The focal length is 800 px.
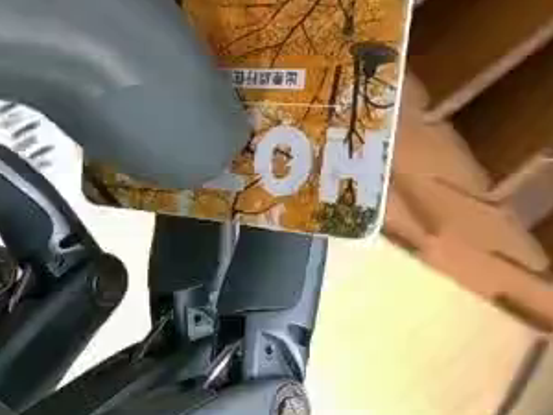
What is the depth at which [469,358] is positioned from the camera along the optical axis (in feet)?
1.29

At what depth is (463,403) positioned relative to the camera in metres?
0.40

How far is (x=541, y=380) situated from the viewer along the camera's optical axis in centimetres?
42.3

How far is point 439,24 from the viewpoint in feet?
0.79

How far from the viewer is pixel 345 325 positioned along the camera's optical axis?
1.149ft

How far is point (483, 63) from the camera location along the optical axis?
213 millimetres

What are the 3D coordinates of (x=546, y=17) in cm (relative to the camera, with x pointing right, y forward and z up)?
(7.0, 21.5, 5.0)

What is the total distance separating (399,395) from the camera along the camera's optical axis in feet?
1.25

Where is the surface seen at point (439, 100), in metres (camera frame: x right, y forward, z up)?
(0.041, 0.207, 0.027)

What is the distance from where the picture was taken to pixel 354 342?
14.02 inches

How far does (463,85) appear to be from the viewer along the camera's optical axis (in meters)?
0.21
